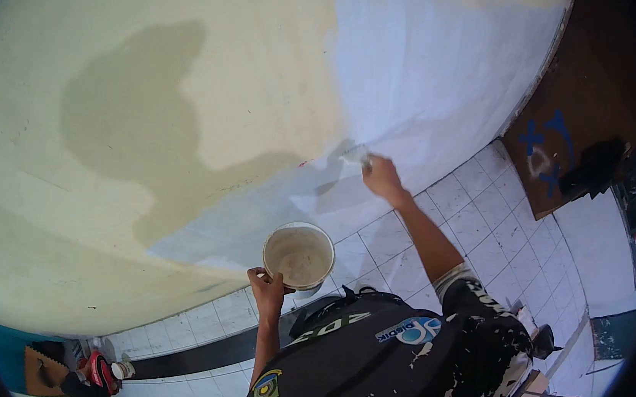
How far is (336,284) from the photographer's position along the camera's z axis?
4.859ft

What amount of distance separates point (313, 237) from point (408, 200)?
38.5cm

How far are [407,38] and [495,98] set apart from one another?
900 mm

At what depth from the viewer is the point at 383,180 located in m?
0.488

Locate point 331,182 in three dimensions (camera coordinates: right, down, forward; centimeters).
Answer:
(4.5, -5.3, 76.8)

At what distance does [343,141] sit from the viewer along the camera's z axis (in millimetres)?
590

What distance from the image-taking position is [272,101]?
380 mm

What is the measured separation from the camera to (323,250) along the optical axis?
77.2 cm

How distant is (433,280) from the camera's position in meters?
0.419

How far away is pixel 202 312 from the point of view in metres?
1.590

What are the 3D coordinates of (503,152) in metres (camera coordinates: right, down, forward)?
(1.723, -0.387, 1.645)

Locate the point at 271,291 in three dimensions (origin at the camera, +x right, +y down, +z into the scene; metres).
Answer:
(-0.099, 0.204, 0.478)

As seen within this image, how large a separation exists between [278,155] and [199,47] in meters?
0.315

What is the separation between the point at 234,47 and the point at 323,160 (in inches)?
15.99

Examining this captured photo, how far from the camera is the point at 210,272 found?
102.8 centimetres

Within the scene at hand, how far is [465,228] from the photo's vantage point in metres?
1.472
